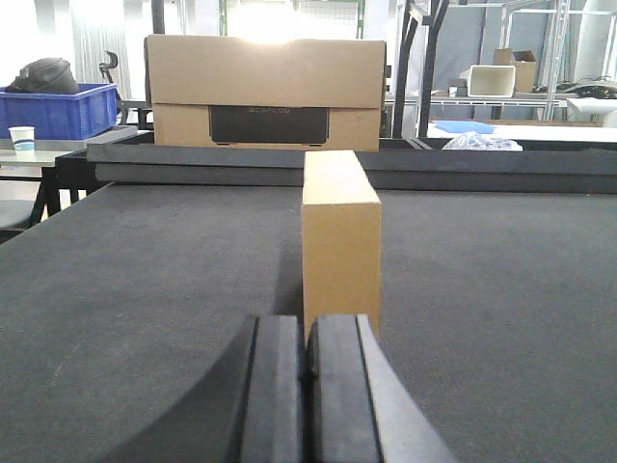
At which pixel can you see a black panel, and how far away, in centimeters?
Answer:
(270, 125), 100.3 cm
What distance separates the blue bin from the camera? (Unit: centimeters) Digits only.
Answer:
158.2
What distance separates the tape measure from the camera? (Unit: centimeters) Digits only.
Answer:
not in frame
